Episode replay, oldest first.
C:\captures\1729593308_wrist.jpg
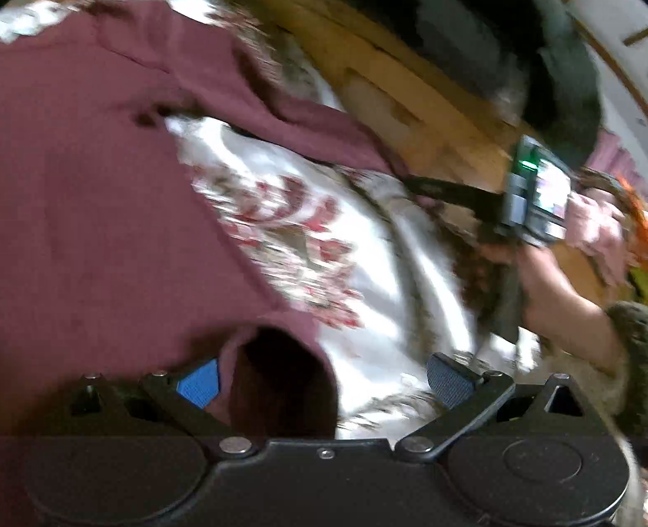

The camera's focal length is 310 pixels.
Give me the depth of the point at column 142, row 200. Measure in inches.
7.2 in

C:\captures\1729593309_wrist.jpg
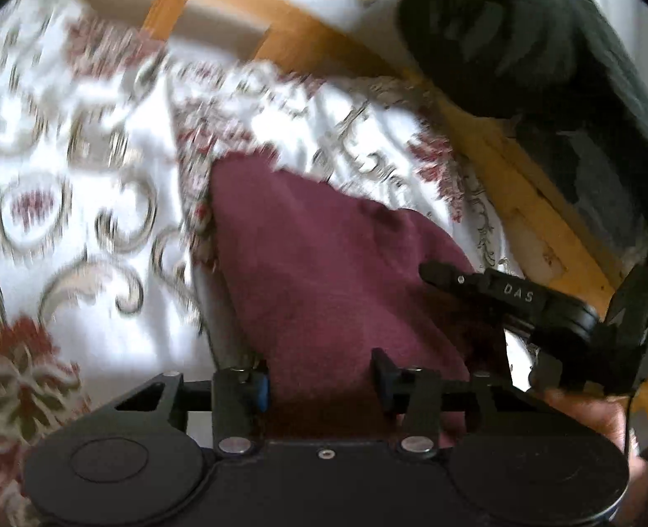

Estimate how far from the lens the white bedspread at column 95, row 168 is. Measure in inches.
7.0 in

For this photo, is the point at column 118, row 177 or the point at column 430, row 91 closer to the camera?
The point at column 118, row 177

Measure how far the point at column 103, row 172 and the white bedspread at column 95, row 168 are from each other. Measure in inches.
0.3 in

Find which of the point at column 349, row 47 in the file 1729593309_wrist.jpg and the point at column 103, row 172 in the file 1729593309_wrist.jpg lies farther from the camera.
The point at column 349, row 47 in the file 1729593309_wrist.jpg

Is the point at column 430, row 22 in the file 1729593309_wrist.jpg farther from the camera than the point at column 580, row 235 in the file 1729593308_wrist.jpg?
Nope

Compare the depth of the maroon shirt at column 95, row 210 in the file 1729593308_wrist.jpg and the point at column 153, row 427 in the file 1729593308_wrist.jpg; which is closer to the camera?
The point at column 153, row 427 in the file 1729593308_wrist.jpg

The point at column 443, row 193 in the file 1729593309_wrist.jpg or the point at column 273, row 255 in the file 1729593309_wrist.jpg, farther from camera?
The point at column 443, row 193 in the file 1729593309_wrist.jpg

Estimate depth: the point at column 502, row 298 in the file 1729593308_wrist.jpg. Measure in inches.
10.0 in

